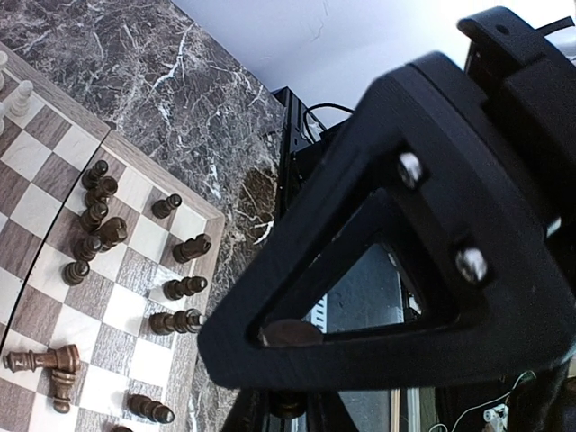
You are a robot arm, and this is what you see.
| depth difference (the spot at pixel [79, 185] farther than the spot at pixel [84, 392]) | 0.05 m. |
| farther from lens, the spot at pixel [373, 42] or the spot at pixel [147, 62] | The spot at pixel [373, 42]. |
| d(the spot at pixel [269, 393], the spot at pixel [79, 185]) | 0.20 m. |
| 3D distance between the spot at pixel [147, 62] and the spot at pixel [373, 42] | 0.43 m. |
